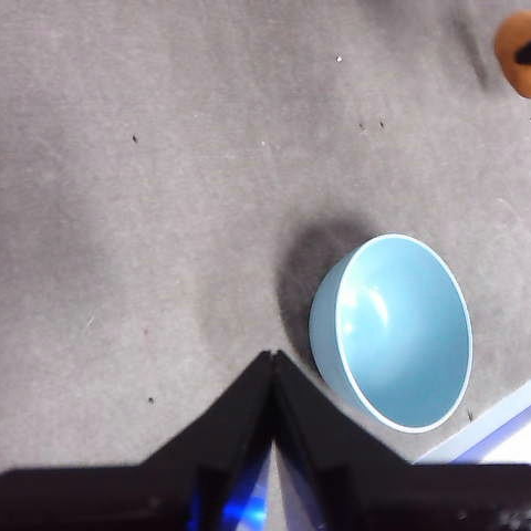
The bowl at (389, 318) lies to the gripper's right.
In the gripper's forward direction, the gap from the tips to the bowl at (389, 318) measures 22cm.
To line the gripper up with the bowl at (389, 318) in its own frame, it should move 8cm to the right and 9cm down.
